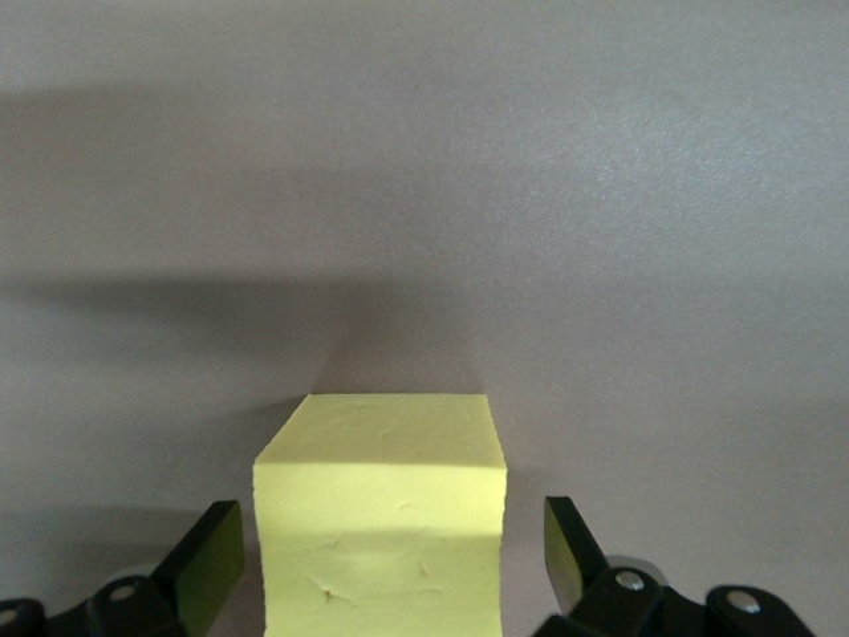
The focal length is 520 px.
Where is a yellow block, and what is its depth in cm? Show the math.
Pixel: (378, 487)
Edges: (256, 515), (502, 515)
Size in the image = 502 - 256 = 246 px
True size ≈ 5.8 cm
Depth = focal length * true size / size in the image = 520 * 5.8 / 246 = 12.3 cm
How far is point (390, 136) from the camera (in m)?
0.17
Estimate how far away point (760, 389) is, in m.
0.18
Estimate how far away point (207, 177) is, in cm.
16.9
